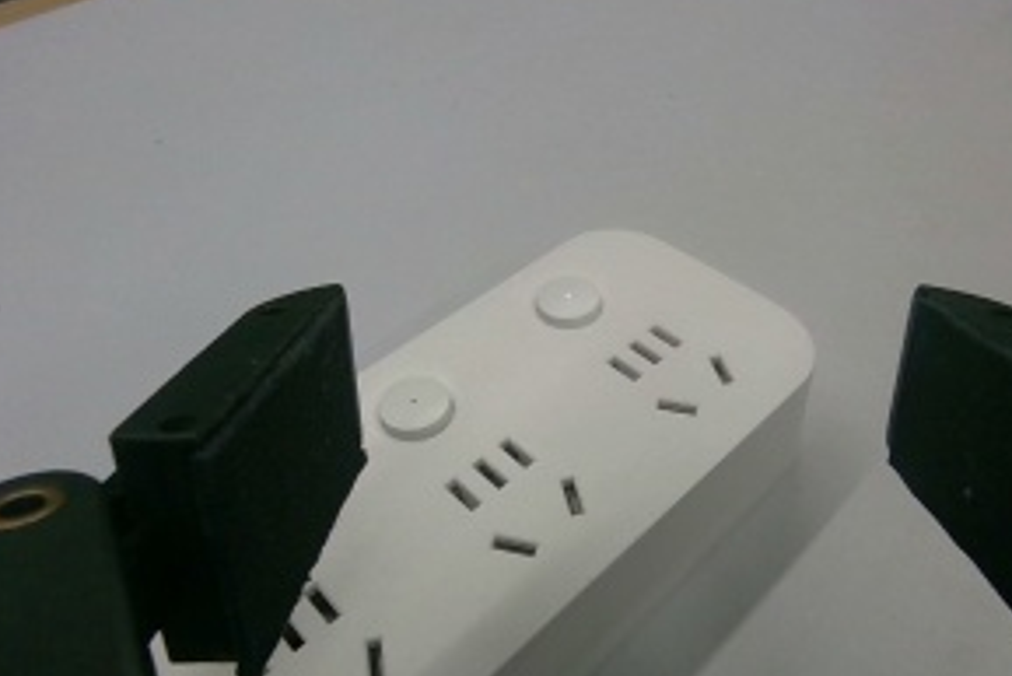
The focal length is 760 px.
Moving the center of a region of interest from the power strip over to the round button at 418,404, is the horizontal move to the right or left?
left
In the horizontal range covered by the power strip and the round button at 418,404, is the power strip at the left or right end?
right
